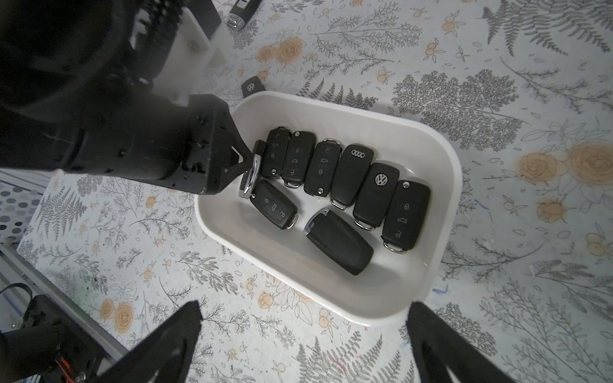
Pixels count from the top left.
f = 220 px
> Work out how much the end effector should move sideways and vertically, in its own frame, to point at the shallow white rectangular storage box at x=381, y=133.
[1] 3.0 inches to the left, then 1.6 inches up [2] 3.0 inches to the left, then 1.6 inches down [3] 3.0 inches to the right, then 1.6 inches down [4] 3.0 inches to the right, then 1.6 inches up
4
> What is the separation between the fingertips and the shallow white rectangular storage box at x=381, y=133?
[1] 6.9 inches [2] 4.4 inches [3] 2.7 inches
1
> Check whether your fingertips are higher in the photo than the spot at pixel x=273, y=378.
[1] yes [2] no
1
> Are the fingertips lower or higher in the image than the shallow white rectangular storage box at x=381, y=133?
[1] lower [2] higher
1
